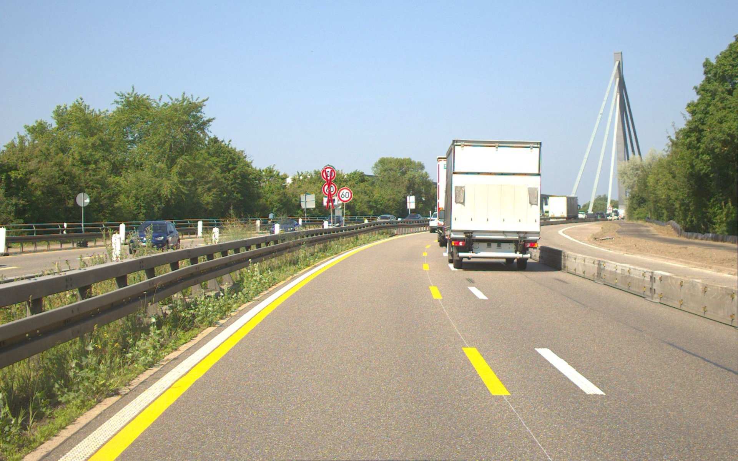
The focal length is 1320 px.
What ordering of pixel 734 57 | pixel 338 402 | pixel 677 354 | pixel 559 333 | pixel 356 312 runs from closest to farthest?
pixel 338 402
pixel 677 354
pixel 559 333
pixel 356 312
pixel 734 57

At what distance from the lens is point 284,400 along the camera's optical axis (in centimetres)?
1049

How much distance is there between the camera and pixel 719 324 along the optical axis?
59.7ft

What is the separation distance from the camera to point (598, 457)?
813 cm

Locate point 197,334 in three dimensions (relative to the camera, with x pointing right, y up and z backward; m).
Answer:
(-1.95, -1.24, -15.23)

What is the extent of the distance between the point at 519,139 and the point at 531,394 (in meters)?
22.8

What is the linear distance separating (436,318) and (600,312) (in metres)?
3.00

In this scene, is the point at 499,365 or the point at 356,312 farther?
the point at 356,312

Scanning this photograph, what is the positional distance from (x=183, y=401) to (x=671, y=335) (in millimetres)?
7975

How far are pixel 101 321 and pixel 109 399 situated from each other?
1.98 m

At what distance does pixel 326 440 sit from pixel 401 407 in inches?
61.4

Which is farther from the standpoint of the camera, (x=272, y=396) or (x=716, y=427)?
(x=272, y=396)

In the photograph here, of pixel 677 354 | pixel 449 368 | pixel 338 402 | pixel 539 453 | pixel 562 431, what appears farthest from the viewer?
pixel 677 354

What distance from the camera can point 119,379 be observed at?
10.6 m

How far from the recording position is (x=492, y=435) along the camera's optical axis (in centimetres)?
895

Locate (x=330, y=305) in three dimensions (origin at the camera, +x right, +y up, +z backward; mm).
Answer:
(-562, -1236, -20574)

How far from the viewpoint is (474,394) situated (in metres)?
10.9

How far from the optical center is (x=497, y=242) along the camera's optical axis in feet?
110

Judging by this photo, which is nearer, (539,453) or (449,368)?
(539,453)

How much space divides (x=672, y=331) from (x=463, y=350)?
3.82m

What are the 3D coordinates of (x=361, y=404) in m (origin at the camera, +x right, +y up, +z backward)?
(-0.04, -1.39, -10.31)

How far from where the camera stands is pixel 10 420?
26.5 feet

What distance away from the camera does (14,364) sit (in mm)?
9275
